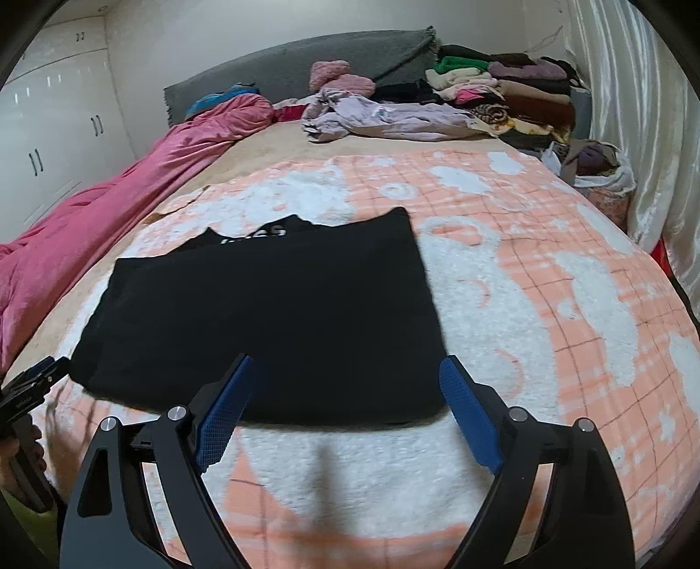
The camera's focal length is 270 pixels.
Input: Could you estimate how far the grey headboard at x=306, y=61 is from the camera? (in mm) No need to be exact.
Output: The camera's distance to the grey headboard at x=306, y=61 comes out to 1351 millimeters.
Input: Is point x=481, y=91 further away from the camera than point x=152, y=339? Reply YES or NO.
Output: YES
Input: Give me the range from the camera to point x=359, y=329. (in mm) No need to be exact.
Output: From the viewpoint of this photo, point x=359, y=329 is 201 millimeters away.
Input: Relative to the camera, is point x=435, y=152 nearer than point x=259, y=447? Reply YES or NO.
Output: NO
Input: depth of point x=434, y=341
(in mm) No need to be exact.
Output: Point x=434, y=341 has a depth from the camera of 179 millimeters.
